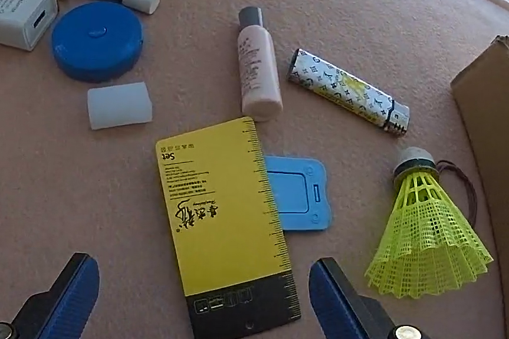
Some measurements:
Q: If the arm was aimed at the white bottle seen at (256, 48) but stopped at the round blue disc, on which side of its target did it miss, left or right?
A: left
Q: After the wrist spins the camera half a turn around its viewing axis, where would the round blue disc be relative to the white bottle seen at (256, 48): left or right?
A: right
